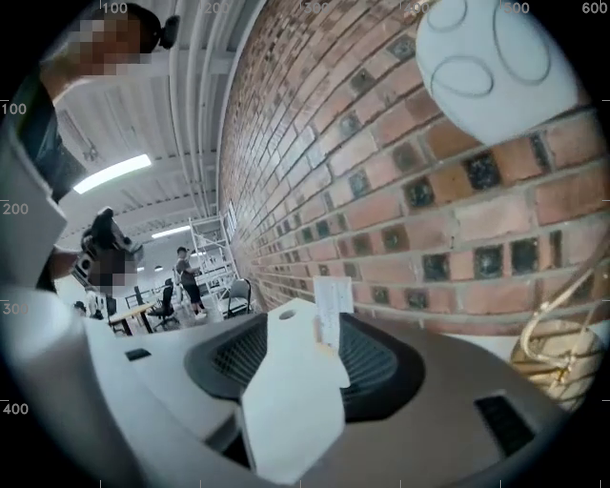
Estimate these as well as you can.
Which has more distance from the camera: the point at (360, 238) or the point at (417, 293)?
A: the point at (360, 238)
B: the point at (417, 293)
A
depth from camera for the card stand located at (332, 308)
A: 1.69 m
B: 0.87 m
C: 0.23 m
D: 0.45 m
C
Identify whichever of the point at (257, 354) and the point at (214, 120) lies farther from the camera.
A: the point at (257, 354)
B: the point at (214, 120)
B
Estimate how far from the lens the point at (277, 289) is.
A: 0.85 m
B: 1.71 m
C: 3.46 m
A
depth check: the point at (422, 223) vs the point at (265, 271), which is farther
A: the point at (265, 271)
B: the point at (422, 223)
A
